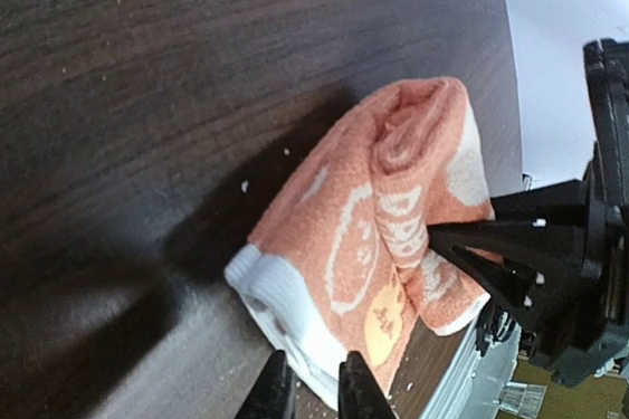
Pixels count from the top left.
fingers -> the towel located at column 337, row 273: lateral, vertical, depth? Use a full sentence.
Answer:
Seen from the gripper's frame, the fingertips reach the towel by moving 0.7 centimeters right, 0.6 centimeters up and 3.4 centimeters forward.
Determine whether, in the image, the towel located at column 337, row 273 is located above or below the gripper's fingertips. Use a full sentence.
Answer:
The towel located at column 337, row 273 appears above the gripper's fingertips in the image.
